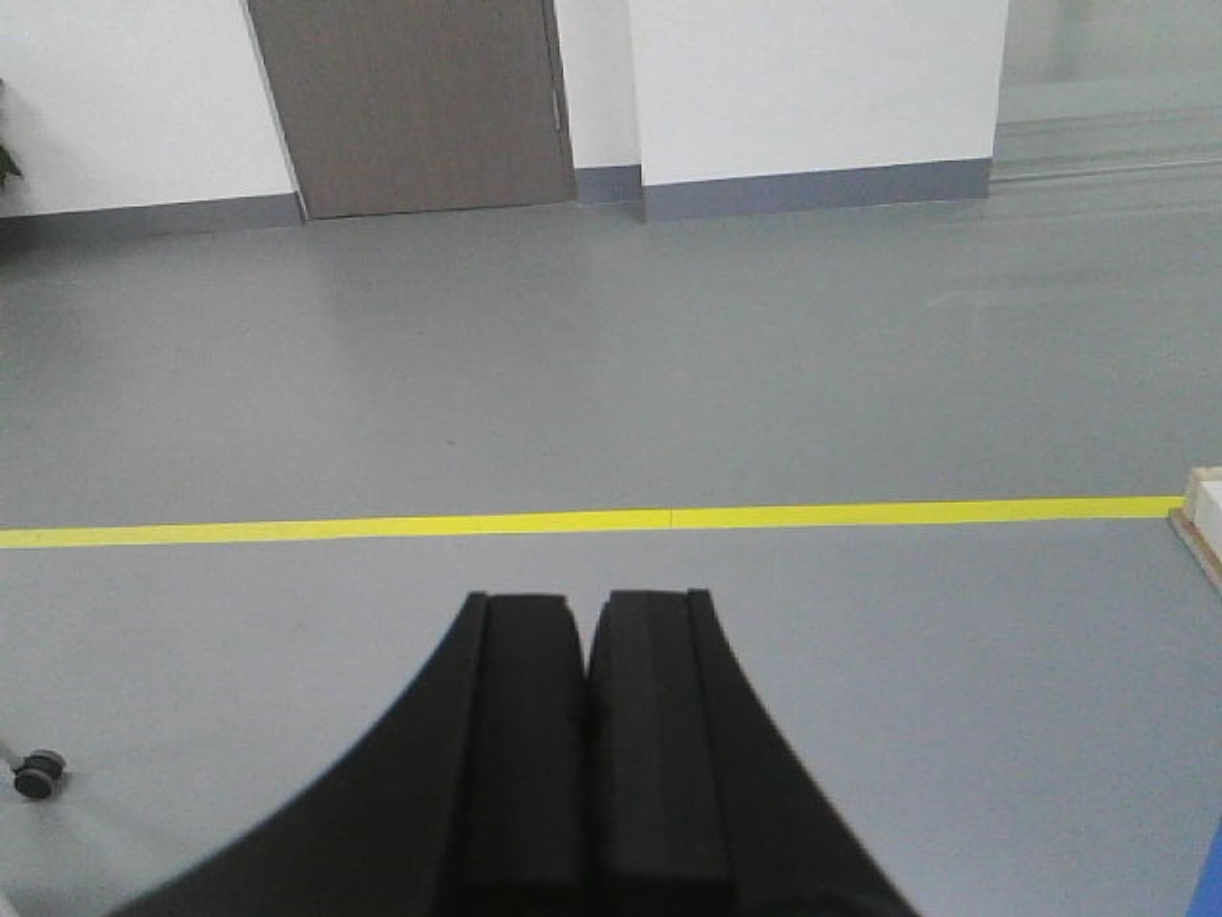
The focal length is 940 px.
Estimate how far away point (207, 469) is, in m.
1.895
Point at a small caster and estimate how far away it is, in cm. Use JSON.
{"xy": [33, 774], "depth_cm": 120.4}
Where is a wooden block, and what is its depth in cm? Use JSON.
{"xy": [1203, 518], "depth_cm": 135.1}
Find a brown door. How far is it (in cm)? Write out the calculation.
Pixel: (411, 100)
Edges: (278, 110), (564, 91)
Span in the image = sqrt((564 - 278)^2 + (110 - 91)^2) = 287 px
Actual span ≈ 90.7 cm
Distance from the camera = focal length * actual span / span in the image = 940 * 90.7 / 287 = 297.1 cm
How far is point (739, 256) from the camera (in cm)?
247.7
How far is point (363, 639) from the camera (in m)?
1.417
